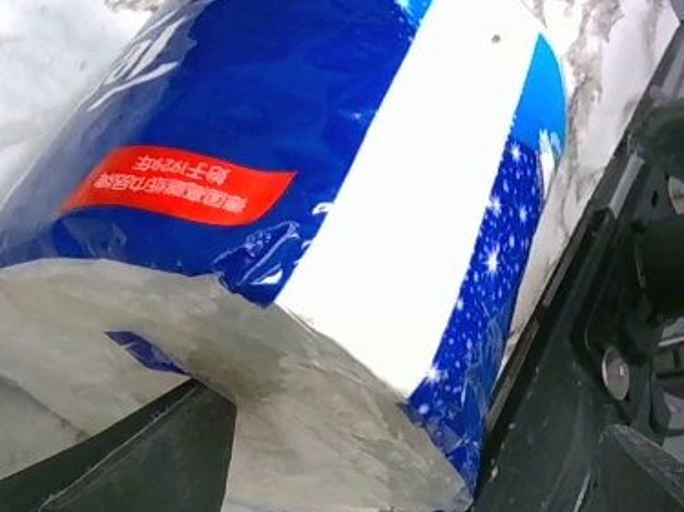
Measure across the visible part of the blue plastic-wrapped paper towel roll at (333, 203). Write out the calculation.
Real size ≈ 8.8 cm
Opposite edges: (92, 94), (517, 286)
Size in pixels = √((517 - 92)² + (286 - 94)²) = 466 px
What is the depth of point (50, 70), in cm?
18.4
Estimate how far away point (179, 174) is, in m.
0.11
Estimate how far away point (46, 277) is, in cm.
11.5
